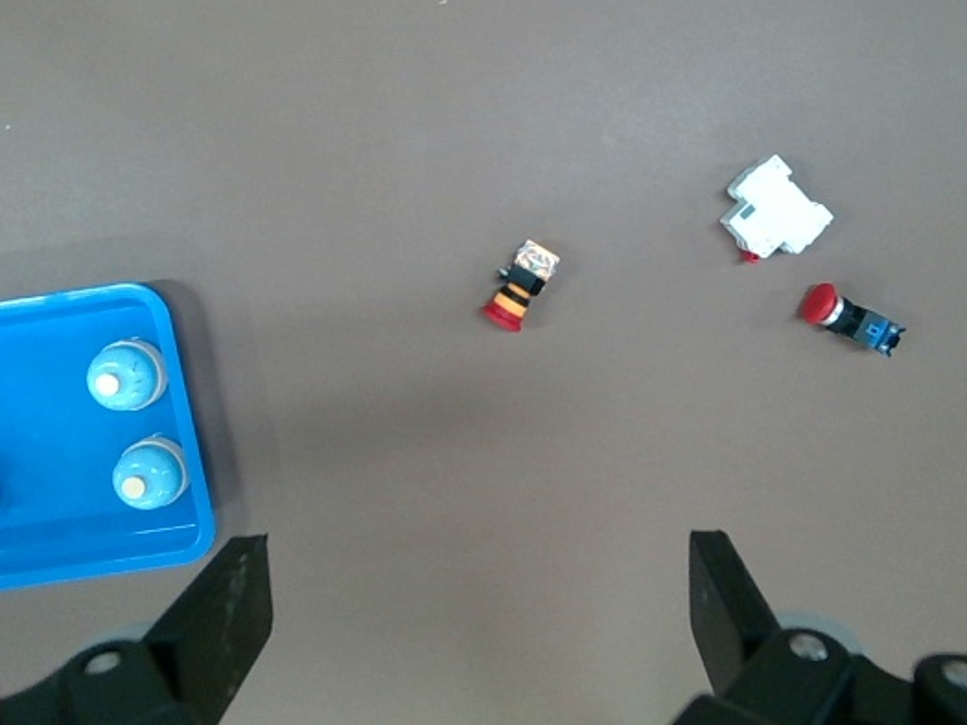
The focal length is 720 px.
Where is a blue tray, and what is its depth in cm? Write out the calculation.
Position in the image: (26, 429)
Opposite edges: (37, 297), (77, 578)
Span in the image = sqrt((77 - 37)^2 + (578 - 297)^2) = 284 px
Real span ≈ 26.4 cm
Depth = focal length * real span / span in the image = 720 * 26.4 / 284 = 66.9 cm
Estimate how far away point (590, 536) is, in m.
0.666
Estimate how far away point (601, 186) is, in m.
0.625
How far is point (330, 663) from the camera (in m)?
0.690
